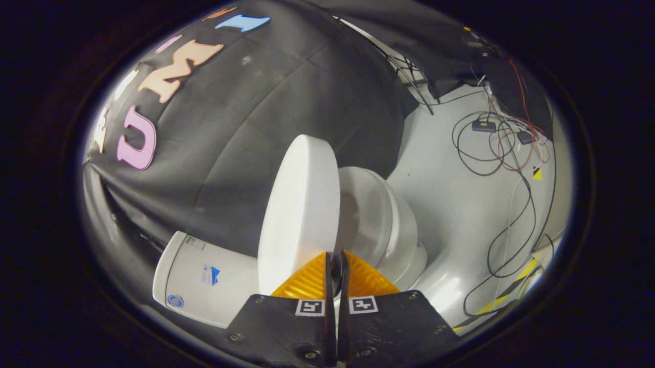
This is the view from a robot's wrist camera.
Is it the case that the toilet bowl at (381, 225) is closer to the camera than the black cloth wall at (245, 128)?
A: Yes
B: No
A

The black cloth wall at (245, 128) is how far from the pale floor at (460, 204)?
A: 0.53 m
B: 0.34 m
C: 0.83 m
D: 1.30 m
C

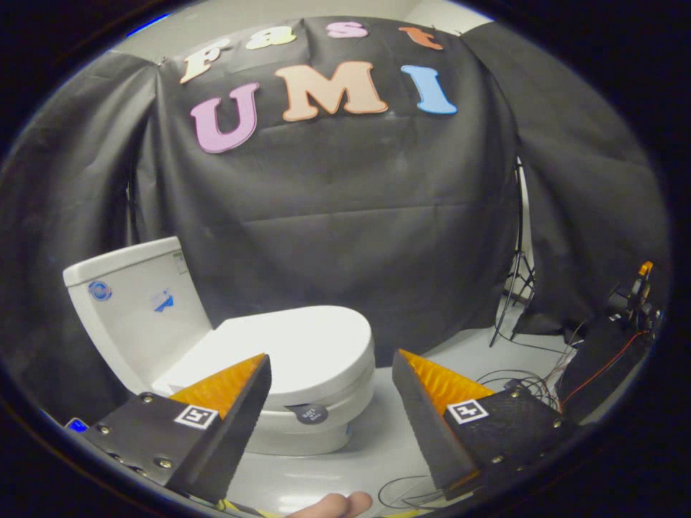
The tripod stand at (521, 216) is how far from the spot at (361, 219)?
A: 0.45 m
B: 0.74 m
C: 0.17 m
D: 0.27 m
B

